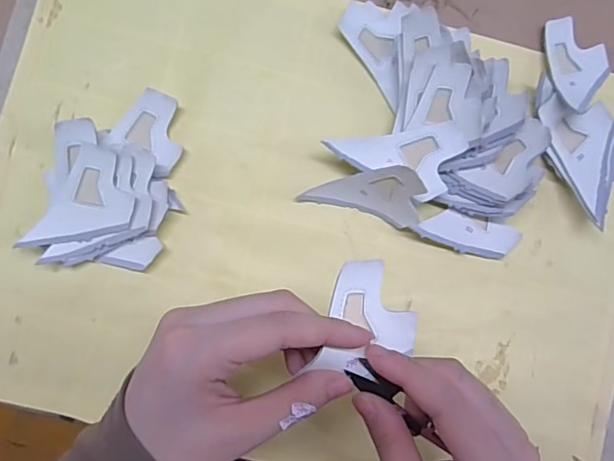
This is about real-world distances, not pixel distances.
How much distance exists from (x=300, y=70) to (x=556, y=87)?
0.17 meters

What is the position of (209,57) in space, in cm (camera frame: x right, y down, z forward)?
(-6.5, -11.7, 34.9)

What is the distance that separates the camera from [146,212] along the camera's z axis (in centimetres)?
33.0

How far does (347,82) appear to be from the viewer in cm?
34.8

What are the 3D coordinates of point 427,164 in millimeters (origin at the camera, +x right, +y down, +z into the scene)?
(77, -43, 324)

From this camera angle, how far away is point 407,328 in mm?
248

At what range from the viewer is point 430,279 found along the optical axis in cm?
34.6

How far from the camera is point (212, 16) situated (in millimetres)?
350

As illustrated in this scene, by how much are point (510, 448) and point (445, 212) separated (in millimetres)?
160

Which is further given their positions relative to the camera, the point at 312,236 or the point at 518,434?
the point at 312,236

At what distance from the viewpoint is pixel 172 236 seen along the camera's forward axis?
1.132ft

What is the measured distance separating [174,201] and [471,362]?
226mm

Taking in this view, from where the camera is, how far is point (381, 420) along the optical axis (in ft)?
0.79

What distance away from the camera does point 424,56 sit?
0.31 m

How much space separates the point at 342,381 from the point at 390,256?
0.12 m

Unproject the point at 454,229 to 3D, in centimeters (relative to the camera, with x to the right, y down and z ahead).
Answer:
(9.9, -0.1, 33.8)

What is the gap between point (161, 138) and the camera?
0.34 metres

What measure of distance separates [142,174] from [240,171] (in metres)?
0.06

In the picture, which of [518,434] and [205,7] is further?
[205,7]

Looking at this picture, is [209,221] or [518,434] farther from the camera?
[209,221]

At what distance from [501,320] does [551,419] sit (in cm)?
7.5
